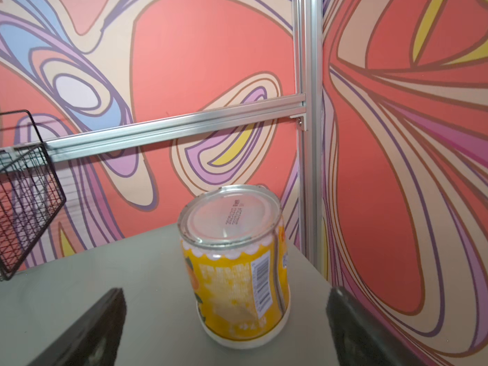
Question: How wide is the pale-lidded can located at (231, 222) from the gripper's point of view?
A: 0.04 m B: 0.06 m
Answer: B

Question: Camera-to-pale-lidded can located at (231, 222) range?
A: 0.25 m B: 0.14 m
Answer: B

